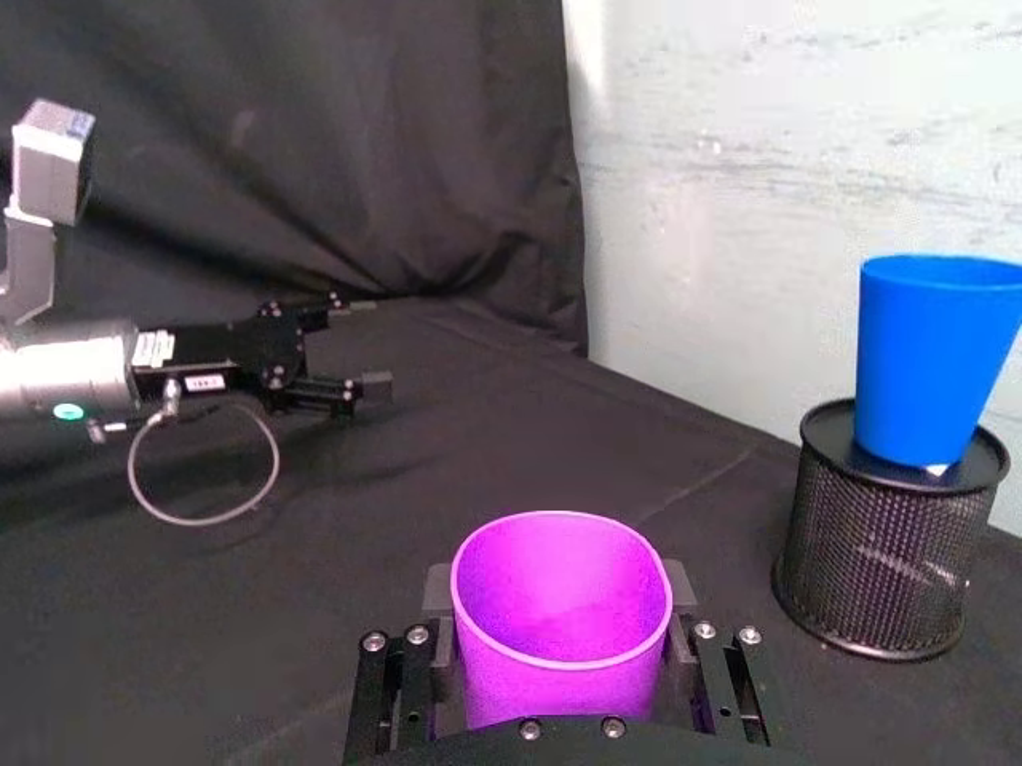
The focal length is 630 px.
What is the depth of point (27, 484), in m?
0.483
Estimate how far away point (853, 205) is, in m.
0.648
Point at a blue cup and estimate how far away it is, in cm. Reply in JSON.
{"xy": [938, 315], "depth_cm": 23.8}
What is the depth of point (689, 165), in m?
0.810
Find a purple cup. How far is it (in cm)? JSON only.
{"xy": [562, 591], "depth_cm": 17.0}
